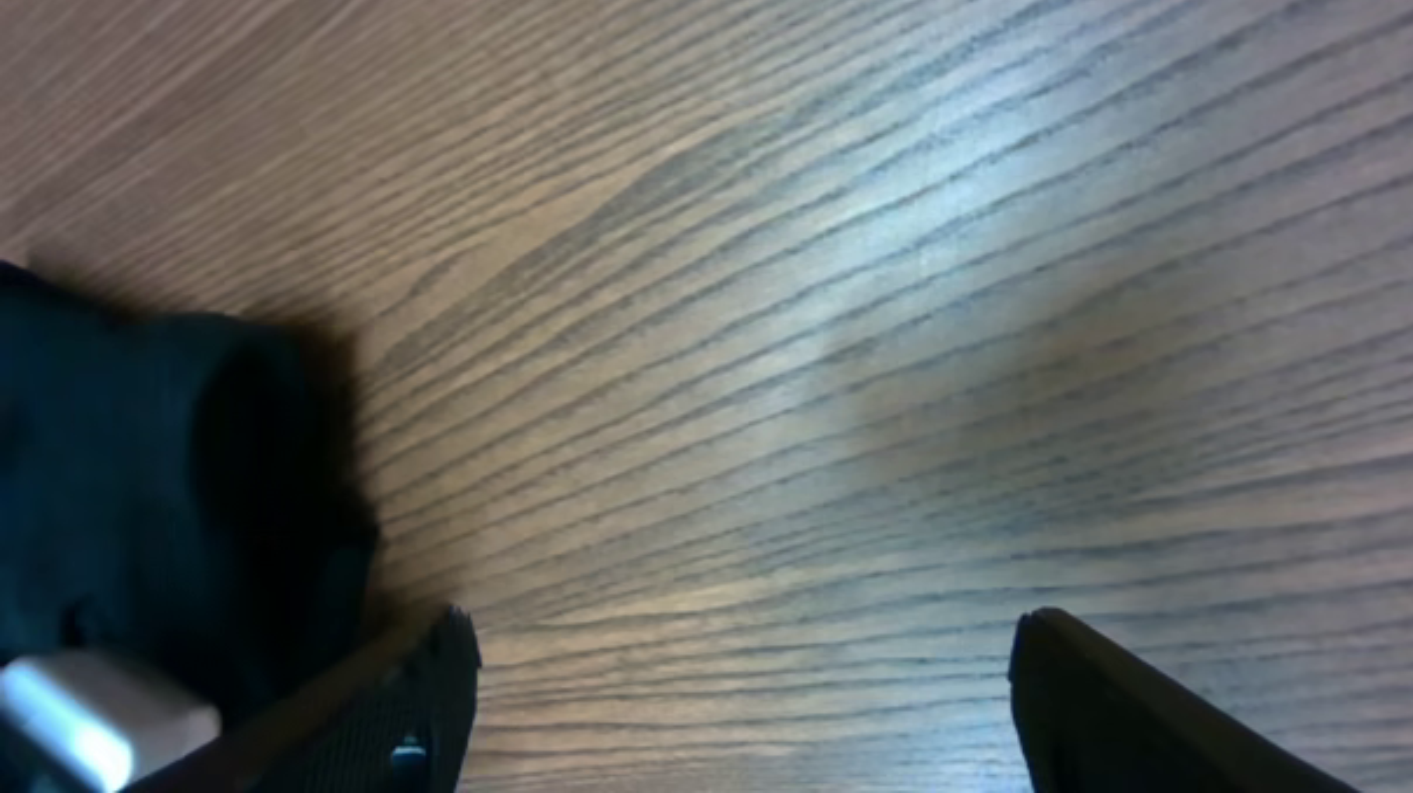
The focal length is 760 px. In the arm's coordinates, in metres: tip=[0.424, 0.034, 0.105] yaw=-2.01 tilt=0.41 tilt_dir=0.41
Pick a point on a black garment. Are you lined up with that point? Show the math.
Black garment: pixel (190, 536)
Going straight down, the gripper lands at: (875, 434)
Error right in the image ≈ -0.200 m
Error up in the image ≈ -0.039 m
Image right, in the arm's axes = (cos(yaw), sin(yaw)) = (cos(-2.01), sin(-2.01)) = (-0.425, -0.905)
Image up, in the arm's axes = (-sin(yaw), cos(yaw)) = (0.905, -0.425)
Move = error right * image right + error up * image up = -0.200 * (-0.425, -0.905) + (-0.039) * (0.905, -0.425) = (0.050, 0.198) m
Target = tip + move = (0.424, 0.034) + (0.050, 0.198) = (0.474, 0.232) m
Distance to move = sqrt(0.050^2 + 0.198^2) = 0.204 m
Lined up (within 0.02 m)? 0.204 >= 0.02, so no
